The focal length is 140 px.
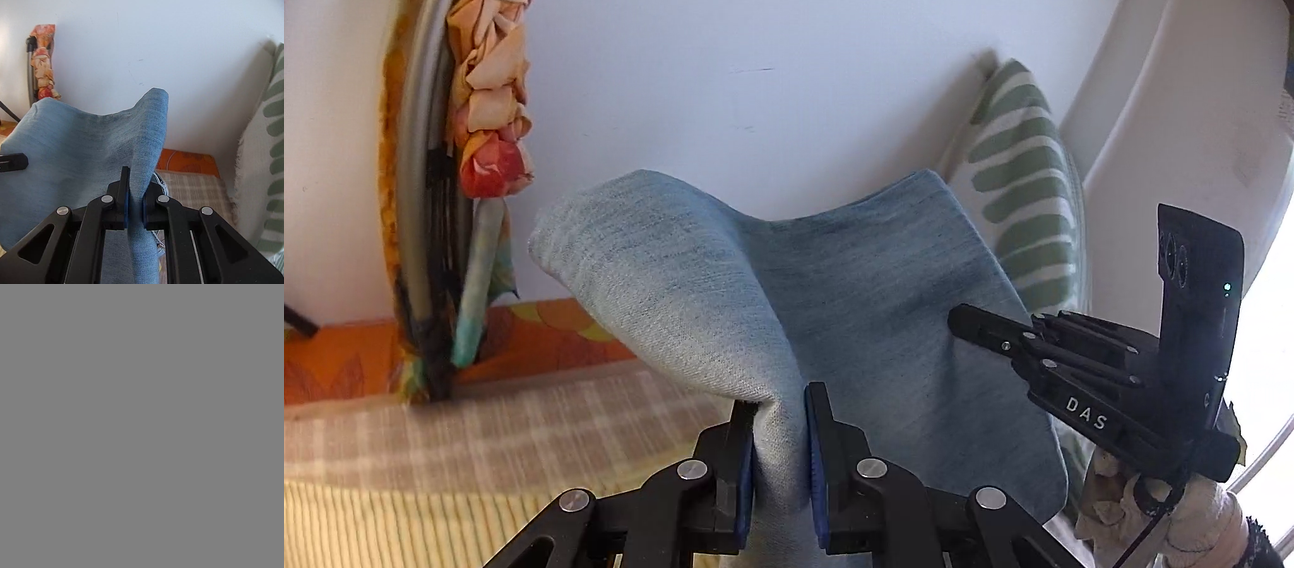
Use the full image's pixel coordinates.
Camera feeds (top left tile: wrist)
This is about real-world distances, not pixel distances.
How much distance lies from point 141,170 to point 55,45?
0.346 meters

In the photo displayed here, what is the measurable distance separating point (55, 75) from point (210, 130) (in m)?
0.450

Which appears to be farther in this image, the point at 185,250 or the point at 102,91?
the point at 102,91

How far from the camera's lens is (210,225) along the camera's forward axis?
58 millimetres

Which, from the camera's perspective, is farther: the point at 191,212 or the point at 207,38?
the point at 207,38

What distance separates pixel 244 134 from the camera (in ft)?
1.018

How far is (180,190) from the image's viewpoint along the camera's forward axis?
0.329m

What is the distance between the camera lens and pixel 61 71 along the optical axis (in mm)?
281

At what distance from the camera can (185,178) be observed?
35.7cm

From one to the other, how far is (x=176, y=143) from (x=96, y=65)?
0.306 m

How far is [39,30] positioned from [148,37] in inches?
9.51

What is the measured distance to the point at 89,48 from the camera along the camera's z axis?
25.2 cm

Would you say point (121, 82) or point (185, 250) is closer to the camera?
point (185, 250)

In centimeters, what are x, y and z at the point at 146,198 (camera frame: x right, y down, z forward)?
(0.3, 3.6, 8.7)

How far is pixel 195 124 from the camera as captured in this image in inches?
14.82

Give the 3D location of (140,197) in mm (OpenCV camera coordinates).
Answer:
(-1, 37, 90)

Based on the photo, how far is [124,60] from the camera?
27.5 centimetres
